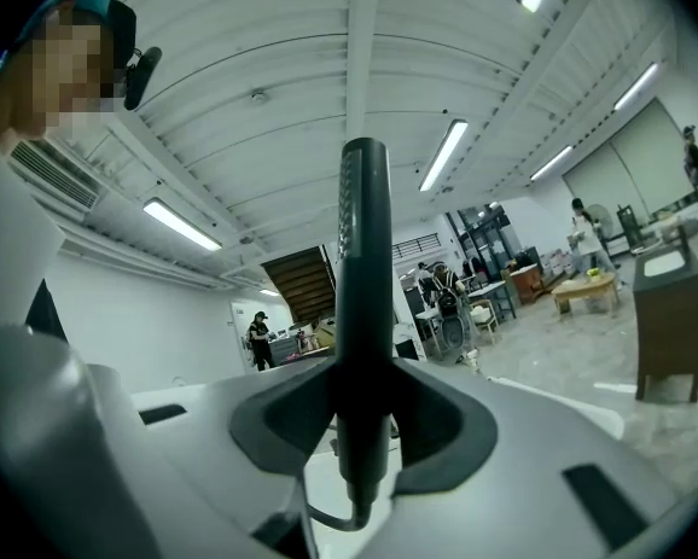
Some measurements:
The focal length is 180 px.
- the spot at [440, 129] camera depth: 160 centimetres
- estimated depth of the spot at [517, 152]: 208 centimetres
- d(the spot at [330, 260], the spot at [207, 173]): 276 centimetres
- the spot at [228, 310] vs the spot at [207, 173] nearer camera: the spot at [207, 173]
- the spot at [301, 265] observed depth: 392 centimetres
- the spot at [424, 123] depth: 149 centimetres
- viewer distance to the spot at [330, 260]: 389 centimetres
